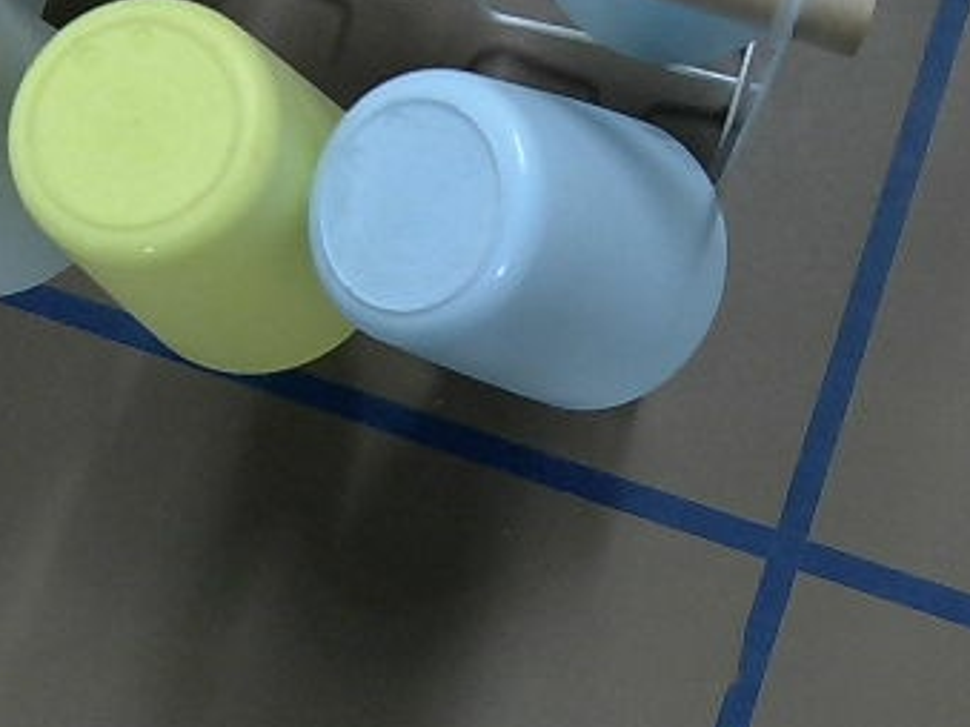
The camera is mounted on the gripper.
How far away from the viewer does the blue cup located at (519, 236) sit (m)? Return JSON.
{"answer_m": 0.257}
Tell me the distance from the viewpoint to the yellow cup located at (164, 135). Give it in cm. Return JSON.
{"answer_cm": 26.2}
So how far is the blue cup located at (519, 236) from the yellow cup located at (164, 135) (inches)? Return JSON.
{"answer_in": 2.9}
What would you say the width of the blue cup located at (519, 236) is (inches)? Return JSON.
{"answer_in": 2.5}
